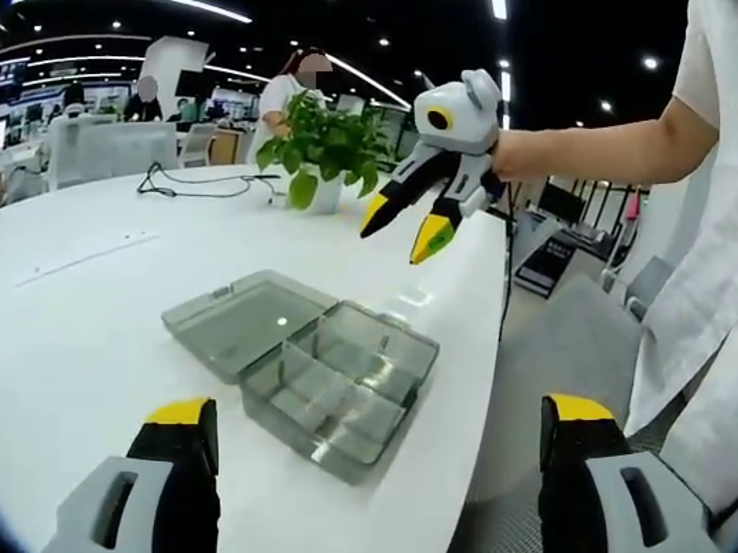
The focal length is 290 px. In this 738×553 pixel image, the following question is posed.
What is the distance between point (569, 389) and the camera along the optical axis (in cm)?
21.8

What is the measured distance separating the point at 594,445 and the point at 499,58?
4.593m

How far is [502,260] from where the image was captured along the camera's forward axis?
82.1cm

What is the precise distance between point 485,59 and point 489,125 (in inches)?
174.23

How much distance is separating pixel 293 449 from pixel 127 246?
0.432 m

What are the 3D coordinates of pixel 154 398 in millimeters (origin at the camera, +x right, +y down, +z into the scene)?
(-184, 105, 181)

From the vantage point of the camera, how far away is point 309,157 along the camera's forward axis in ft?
2.102

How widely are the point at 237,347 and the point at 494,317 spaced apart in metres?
0.411

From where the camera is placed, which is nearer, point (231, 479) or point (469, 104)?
point (231, 479)

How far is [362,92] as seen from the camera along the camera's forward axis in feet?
16.563

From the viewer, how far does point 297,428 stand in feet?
0.554

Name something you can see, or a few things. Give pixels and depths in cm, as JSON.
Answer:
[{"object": "box", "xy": [404, 338], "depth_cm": 29.7}]

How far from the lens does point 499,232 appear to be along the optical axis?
1.233 metres

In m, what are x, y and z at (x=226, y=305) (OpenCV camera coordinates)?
(-0.157, 0.032, 0.290)

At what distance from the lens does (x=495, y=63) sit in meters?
3.079

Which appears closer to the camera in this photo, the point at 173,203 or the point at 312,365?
the point at 312,365

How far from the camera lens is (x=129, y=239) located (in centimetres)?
38.3

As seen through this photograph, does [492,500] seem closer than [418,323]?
Yes
